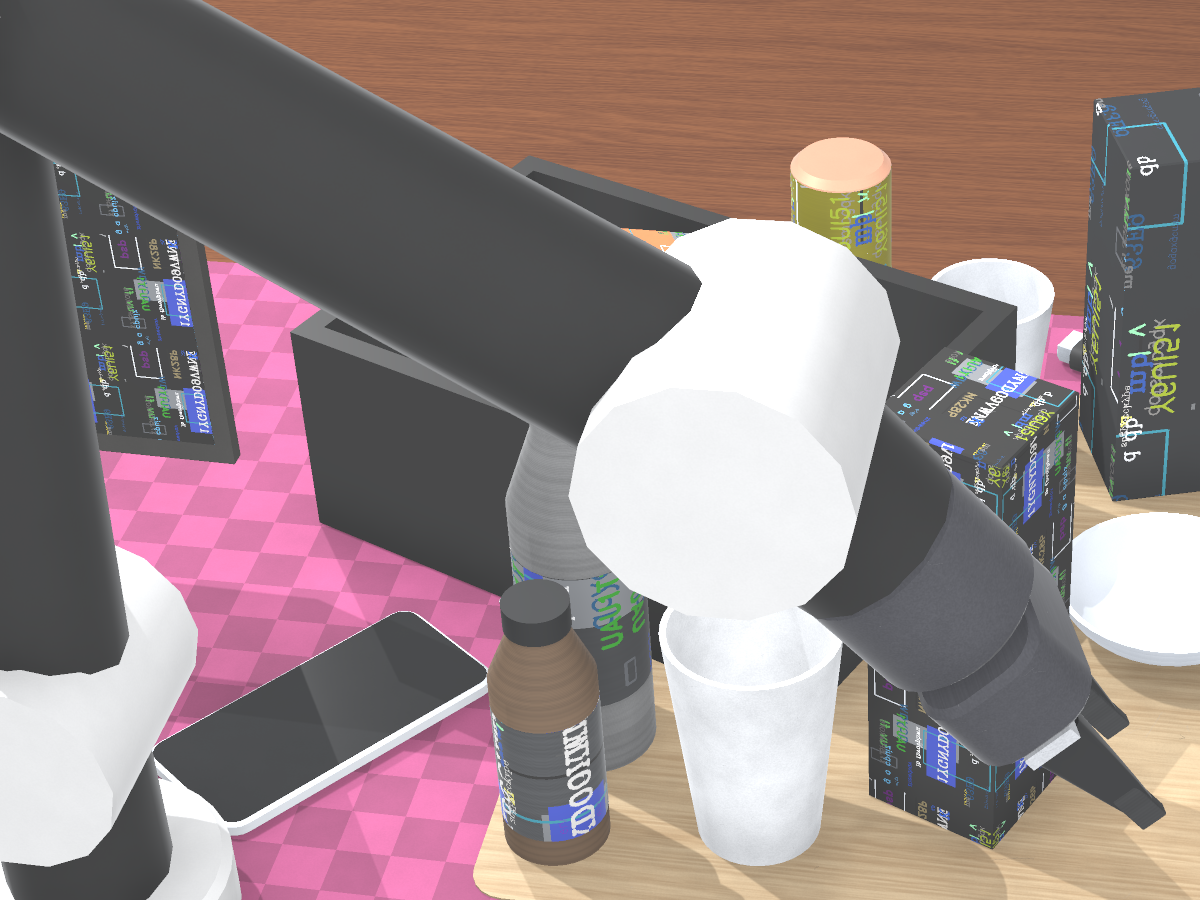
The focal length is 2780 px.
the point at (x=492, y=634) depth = 1.38 metres
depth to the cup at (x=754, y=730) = 1.17 metres
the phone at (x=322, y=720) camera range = 1.32 metres
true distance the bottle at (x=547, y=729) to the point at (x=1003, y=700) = 0.28 metres
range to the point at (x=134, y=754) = 1.13 metres
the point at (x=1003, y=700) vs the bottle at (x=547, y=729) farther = the bottle at (x=547, y=729)
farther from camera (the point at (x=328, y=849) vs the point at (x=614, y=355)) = the point at (x=328, y=849)
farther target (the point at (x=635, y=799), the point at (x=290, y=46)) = the point at (x=290, y=46)
